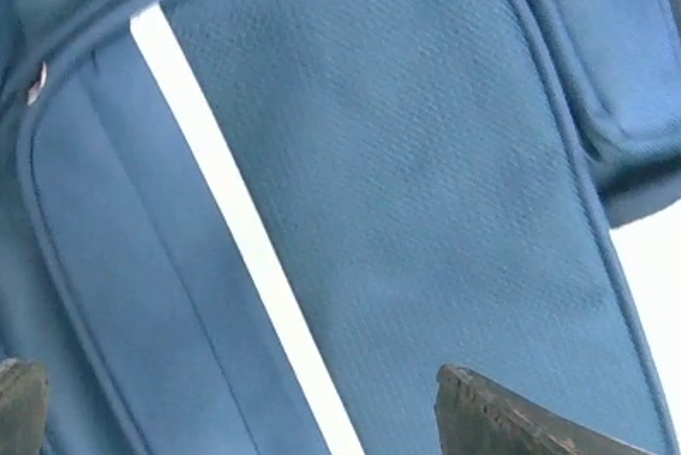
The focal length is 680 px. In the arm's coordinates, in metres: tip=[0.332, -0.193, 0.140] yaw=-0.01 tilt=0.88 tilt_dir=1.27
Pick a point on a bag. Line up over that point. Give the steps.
Bag: pixel (244, 163)
Spot straight below the gripper: (196, 358)
Gap right in the image ≈ 0.009 m
Gap up in the image ≈ 0.052 m
Image right, in the arm's axes = (cos(yaw), sin(yaw)) = (cos(-0.01), sin(-0.01)) = (1.000, -0.010)
Image up, in the arm's axes = (-sin(yaw), cos(yaw)) = (0.010, 1.000)
Move = gap right * image right + gap up * image up = 0.009 * (1.000, -0.010) + 0.052 * (0.010, 1.000) = (0.010, 0.052) m
Target = tip + move = (0.332, -0.193) + (0.010, 0.052) = (0.342, -0.141) m
Length of the move = sqrt(0.010^2 + 0.052^2) = 0.053 m
Lined up before moving (within 0.02 m)? 0.053 >= 0.02, so no
